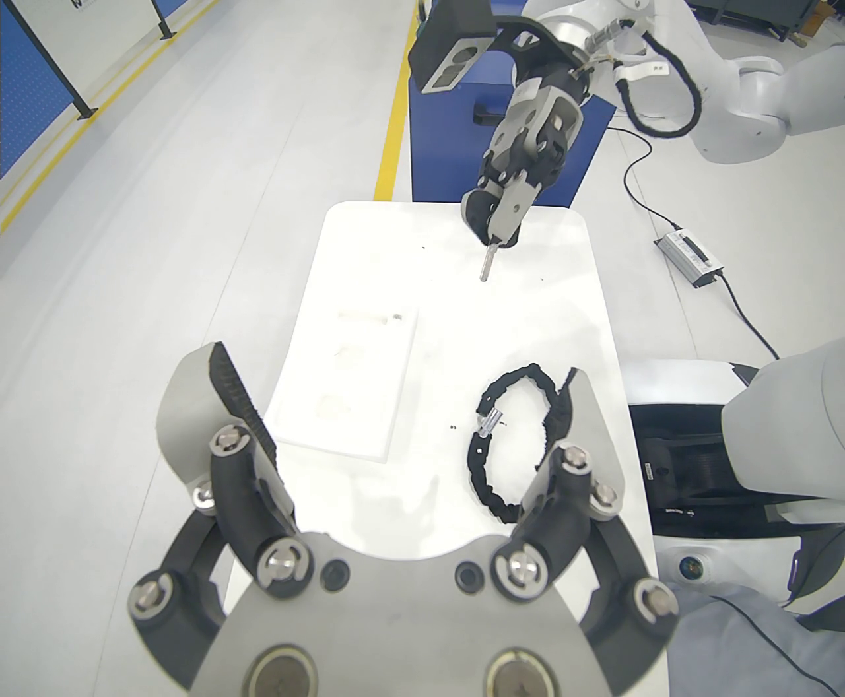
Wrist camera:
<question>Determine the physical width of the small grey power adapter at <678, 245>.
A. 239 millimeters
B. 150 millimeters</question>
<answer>B.</answer>
